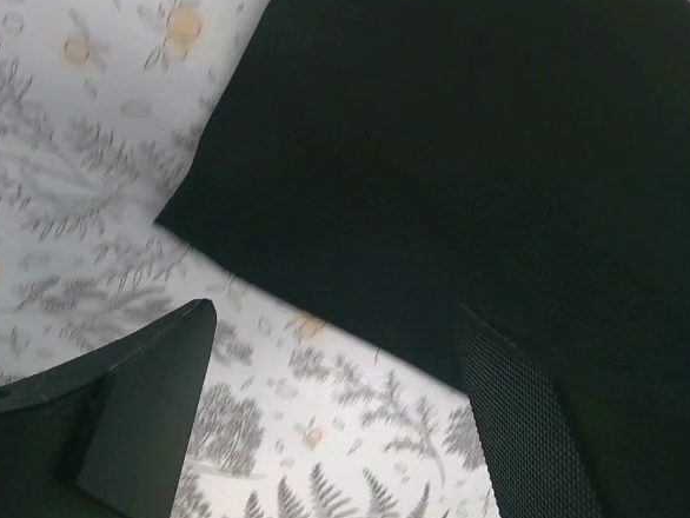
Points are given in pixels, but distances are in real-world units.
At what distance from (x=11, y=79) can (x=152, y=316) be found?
110mm

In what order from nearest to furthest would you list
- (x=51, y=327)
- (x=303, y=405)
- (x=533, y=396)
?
(x=533, y=396), (x=51, y=327), (x=303, y=405)

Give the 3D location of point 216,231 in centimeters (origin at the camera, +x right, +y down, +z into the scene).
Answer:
(-5.8, -1.2, 20.6)

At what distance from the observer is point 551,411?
0.272 feet

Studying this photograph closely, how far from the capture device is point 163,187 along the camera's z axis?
19.6 cm

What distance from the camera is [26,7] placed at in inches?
6.63

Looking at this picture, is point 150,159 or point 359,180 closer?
point 150,159

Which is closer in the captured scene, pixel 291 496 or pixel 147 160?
pixel 147 160

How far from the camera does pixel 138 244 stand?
200 millimetres

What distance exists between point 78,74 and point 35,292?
0.093 metres

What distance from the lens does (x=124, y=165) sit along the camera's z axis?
19.1cm

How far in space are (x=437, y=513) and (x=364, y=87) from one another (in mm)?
250

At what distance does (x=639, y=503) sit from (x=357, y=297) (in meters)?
0.171

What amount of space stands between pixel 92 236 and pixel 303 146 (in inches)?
3.90

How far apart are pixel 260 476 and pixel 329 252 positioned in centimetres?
12.7

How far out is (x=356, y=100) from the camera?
0.207 meters

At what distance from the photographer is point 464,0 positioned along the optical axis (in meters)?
0.204

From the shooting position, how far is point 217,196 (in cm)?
20.3

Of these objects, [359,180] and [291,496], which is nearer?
[359,180]

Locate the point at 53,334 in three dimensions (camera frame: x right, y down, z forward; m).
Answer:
(-0.130, 0.034, 0.201)

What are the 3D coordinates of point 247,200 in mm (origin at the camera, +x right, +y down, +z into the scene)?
(-44, -26, 206)

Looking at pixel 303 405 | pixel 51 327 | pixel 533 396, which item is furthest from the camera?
pixel 303 405

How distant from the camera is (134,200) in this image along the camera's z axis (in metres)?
0.195
